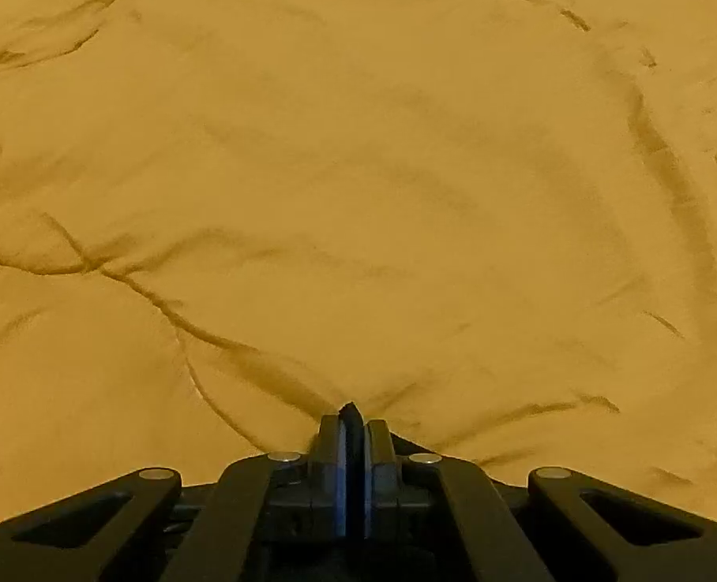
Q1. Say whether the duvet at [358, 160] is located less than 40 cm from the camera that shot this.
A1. Yes.

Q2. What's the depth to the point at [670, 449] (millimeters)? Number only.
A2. 177

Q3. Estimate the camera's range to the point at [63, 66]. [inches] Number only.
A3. 8.9

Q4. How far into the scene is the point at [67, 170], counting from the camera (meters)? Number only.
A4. 0.190

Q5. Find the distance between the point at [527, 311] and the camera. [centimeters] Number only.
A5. 20.3

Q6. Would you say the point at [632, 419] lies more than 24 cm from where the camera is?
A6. No.

